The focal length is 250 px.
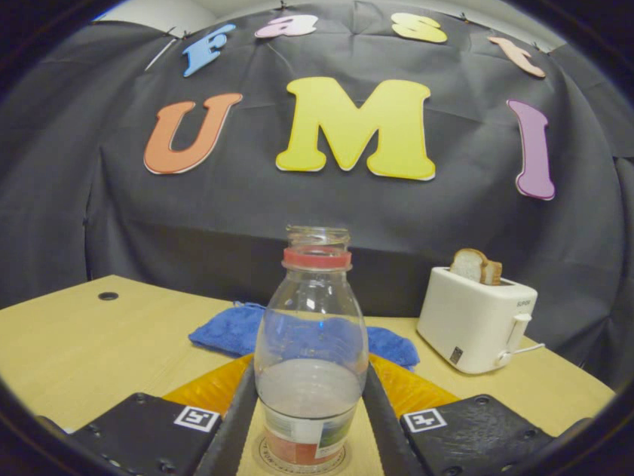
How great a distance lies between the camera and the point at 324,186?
0.532 metres

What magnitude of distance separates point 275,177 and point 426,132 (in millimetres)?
380

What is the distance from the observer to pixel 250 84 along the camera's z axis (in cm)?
57.8

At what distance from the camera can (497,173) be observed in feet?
1.391

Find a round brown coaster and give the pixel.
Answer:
(266, 457)

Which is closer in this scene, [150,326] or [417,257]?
[150,326]

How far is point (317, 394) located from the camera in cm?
8.8

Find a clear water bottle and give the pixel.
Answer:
(311, 327)

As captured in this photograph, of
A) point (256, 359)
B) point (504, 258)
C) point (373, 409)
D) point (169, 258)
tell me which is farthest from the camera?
point (169, 258)

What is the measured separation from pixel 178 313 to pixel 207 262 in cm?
19.7

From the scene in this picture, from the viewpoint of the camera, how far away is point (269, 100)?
0.562 metres

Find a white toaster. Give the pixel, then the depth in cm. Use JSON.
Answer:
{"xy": [476, 319], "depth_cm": 29.0}

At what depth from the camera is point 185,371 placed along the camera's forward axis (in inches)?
9.39

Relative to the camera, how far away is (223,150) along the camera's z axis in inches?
22.77

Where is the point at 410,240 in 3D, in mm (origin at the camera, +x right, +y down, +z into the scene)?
(204, 4, 498)

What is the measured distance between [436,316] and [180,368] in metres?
0.453

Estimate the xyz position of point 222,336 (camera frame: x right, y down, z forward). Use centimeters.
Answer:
(-14.0, 16.5, 30.9)

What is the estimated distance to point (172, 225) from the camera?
592 mm

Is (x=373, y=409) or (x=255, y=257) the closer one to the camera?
(x=373, y=409)

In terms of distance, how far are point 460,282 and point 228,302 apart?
50.1 cm
